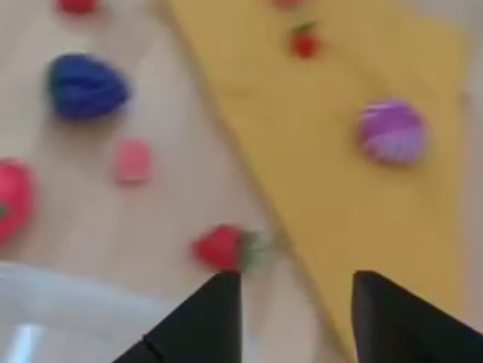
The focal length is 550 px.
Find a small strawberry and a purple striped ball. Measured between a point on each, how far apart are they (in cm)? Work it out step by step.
Small strawberry: at (304, 39), depth ≈ 48.2 cm
Purple striped ball: at (390, 122), depth ≈ 43.8 cm
Offset in the image plane ≈ 10.2 cm
Depth offset = 48.2 − 43.8 = 4.4 cm
Total distance = √(offset in the image plane² + depth offset²) = √(10.2² + 4.4²) = 11.1 cm
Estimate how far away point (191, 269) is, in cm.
38.3
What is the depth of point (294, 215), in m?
0.414
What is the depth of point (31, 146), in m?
0.391
